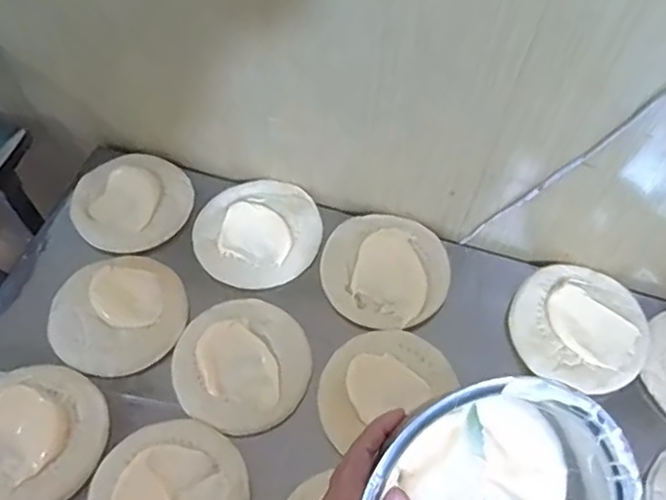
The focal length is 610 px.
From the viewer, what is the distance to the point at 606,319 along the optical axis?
0.686 metres

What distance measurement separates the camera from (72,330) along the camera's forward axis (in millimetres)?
659

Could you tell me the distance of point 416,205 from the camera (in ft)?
2.415

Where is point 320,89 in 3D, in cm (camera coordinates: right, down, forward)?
(-1.3, -17.0, 64.2)

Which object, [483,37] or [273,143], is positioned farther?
[273,143]

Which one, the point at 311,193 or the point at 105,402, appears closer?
the point at 105,402

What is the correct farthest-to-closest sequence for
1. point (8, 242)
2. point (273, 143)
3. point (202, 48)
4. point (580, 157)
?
point (8, 242), point (273, 143), point (202, 48), point (580, 157)

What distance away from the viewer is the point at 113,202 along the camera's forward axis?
0.751 m

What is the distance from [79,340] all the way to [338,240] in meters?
0.310

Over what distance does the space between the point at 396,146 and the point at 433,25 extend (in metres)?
0.167

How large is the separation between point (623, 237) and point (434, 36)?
1.044 feet

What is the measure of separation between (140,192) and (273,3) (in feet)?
0.994

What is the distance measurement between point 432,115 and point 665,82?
208 millimetres

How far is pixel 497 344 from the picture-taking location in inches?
30.02

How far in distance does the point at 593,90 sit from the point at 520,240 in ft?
0.765

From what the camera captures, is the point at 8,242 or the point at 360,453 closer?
the point at 360,453

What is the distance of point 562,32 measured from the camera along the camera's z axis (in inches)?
19.12

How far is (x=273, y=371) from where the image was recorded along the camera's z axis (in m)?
0.646

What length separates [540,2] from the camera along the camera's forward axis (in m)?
0.469

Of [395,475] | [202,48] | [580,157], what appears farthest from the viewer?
[202,48]

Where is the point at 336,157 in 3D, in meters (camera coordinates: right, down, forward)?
(0.004, -0.109, 0.720)

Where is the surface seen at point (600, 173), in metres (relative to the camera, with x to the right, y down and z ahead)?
(0.262, -0.075, 0.596)

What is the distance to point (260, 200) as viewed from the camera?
76.5 cm
